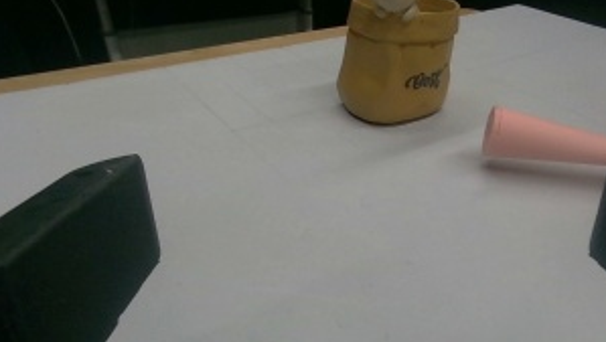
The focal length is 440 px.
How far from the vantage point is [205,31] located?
1.79m

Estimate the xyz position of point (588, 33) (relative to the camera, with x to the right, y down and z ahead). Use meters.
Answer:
(0.362, -0.176, 0.528)

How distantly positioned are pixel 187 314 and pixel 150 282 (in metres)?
0.03

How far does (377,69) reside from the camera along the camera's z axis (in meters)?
0.30

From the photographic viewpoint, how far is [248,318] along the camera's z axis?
0.578 feet

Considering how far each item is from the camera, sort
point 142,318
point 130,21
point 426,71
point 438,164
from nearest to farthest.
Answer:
point 142,318 < point 438,164 < point 426,71 < point 130,21

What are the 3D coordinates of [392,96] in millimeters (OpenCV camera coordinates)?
(62, -51, 302)

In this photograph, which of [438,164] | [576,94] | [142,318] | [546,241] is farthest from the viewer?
[576,94]

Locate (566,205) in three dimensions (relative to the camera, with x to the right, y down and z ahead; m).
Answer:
(0.150, 0.019, 0.234)

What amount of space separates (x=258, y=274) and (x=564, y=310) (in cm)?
13.3

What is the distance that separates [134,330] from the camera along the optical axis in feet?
0.57

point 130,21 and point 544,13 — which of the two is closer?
point 544,13

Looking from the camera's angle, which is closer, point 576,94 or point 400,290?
point 400,290

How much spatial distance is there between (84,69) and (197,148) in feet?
0.78

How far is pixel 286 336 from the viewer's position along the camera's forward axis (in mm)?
168

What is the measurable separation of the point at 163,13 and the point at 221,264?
5.533 feet

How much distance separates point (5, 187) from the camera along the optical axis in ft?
0.85

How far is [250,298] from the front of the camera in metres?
0.18

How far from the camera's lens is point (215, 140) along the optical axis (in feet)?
1.00

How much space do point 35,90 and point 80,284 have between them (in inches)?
14.50

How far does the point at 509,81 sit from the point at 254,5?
1580 mm

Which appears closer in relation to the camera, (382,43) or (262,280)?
(262,280)

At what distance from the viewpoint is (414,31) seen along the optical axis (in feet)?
0.93
